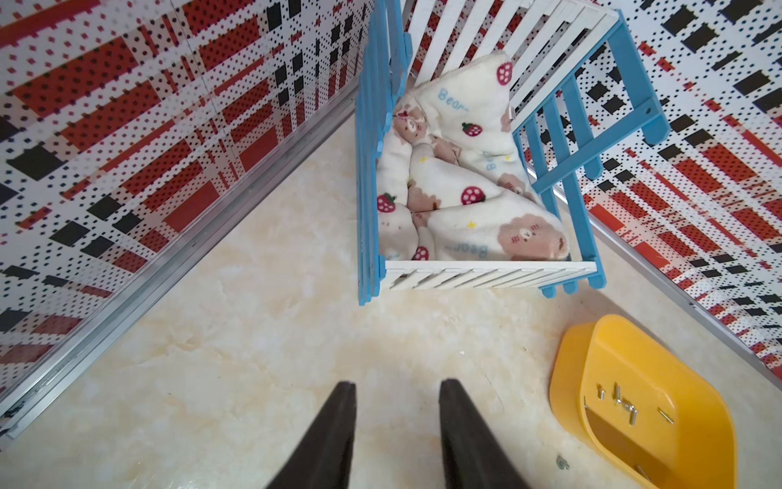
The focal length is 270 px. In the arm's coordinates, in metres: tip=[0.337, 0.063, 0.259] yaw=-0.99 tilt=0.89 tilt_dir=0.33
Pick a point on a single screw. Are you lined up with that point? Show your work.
Single screw: pixel (562, 462)
Where the gripper would land if it went straight down: (331, 370)
Error right in the picture ≈ 0.304 m
Error up in the picture ≈ -0.106 m
Picture right, in the arm's axes = (cos(yaw), sin(yaw)) = (cos(-0.99), sin(-0.99)) = (0.549, -0.836)
Picture up, in the arm's axes = (-sin(yaw), cos(yaw)) = (0.836, 0.549)
Move = error right · picture right + error up · picture up = 0.304 · (0.549, -0.836) + (-0.106) · (0.836, 0.549) = (0.078, -0.312) m
Goal = tip + move = (0.337, 0.063) + (0.078, -0.312) = (0.415, -0.249) m
Length of the move = √(0.078² + (-0.312)²) = 0.322 m
Lined up (within 0.02 m)? 0.322 ≥ 0.02, so no
